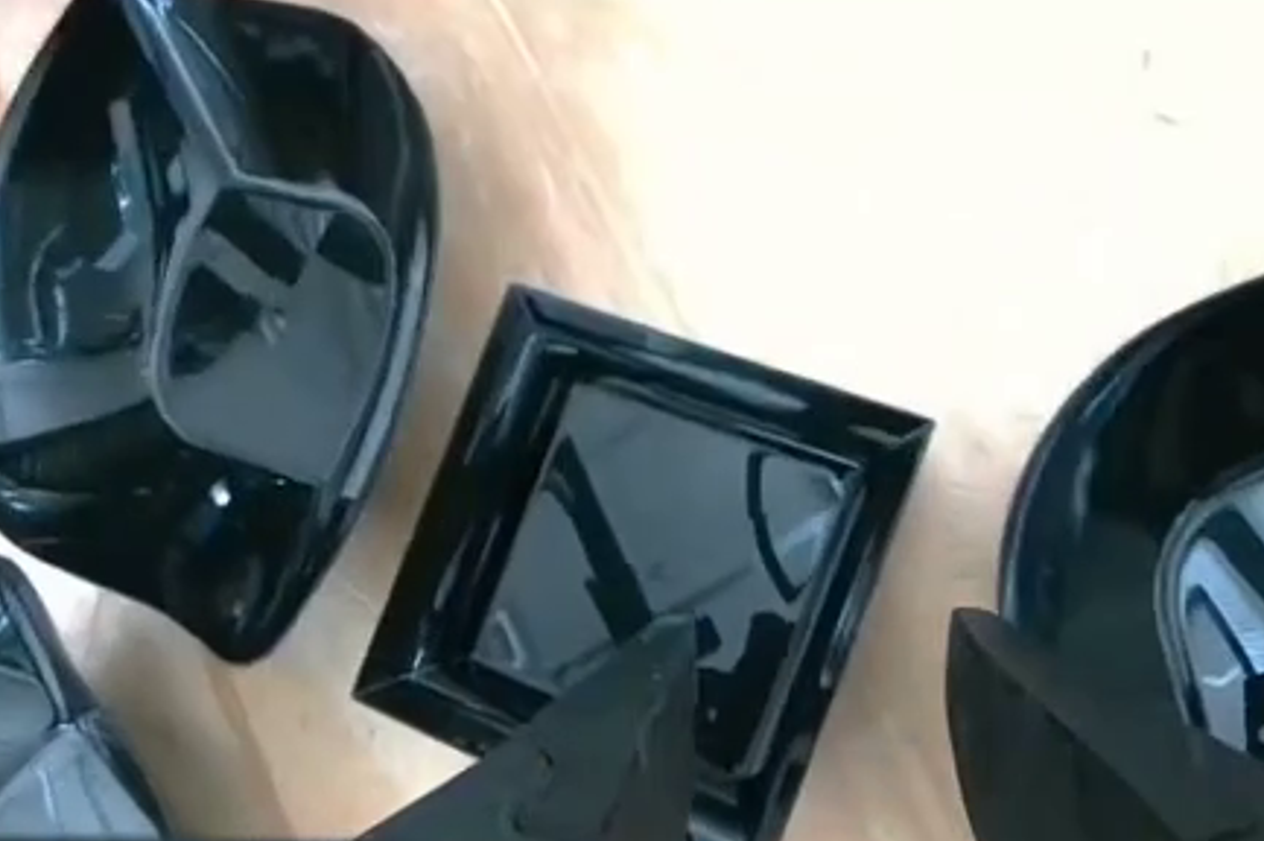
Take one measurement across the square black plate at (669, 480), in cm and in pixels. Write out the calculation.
Physical size ≈ 6.4 cm
Edge pixels: (428, 503), (845, 656)
Size in the image = √((845 - 428)² + (656 - 503)²) = 444 px
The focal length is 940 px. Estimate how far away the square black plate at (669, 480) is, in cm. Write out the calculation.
Distance = focal length · physical size / size in the image = 940 · 6.4 / 444 = 13.5 cm
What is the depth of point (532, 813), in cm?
6.1
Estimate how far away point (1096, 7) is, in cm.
13.3
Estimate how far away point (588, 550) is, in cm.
13.9
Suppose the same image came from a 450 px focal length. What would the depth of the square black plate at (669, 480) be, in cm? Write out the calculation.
Distance = focal length · physical size / size in the image = 450 · 6.4 / 444 = 6.5 cm
